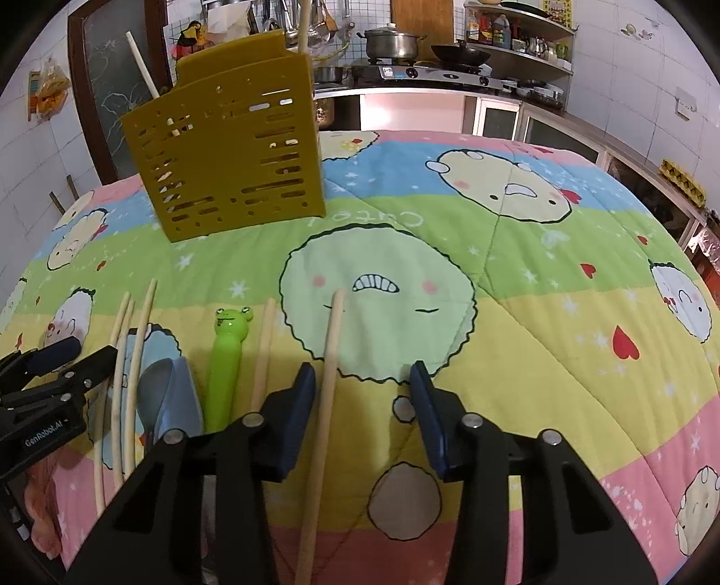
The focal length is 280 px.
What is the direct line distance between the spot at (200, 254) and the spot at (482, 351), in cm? about 20.4 cm
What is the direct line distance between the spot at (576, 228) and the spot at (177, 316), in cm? about 31.8 cm
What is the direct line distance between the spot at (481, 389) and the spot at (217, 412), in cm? about 12.1 cm
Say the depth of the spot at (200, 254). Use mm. about 189 mm
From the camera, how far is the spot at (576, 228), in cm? about 18.5 cm
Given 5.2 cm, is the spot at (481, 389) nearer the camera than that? no
